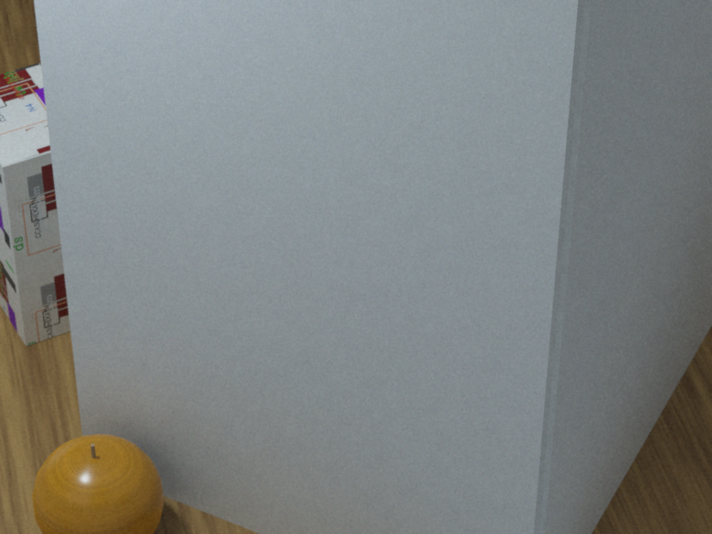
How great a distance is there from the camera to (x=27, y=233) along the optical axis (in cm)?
145.1

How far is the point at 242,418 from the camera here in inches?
52.17

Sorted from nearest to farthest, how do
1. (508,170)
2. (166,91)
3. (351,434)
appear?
(508,170) → (166,91) → (351,434)

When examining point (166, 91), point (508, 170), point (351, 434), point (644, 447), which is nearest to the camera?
point (508, 170)

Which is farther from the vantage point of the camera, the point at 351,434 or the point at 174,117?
the point at 351,434

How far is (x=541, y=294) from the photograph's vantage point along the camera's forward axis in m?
1.147

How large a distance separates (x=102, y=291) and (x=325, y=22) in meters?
0.284

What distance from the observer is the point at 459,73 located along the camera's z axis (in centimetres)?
108.3

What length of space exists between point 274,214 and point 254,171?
2.8cm

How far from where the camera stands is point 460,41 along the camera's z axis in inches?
42.16

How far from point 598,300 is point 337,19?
0.763 feet

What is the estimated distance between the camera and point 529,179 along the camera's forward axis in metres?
1.104

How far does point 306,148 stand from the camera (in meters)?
1.163

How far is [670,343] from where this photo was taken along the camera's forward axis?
4.681 feet

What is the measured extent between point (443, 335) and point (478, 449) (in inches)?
3.17

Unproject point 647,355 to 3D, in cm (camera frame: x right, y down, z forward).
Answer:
(17.9, 5.5, 137.4)

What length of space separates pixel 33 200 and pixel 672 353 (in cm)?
42.4

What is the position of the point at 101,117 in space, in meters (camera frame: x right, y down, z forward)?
(-0.140, -0.082, 1.223)

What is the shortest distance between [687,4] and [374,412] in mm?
288

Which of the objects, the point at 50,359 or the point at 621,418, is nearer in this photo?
the point at 621,418

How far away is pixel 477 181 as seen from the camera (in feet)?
3.677

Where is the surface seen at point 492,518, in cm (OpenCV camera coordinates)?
(7.8, 14.4, 127.3)

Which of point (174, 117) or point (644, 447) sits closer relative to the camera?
point (174, 117)
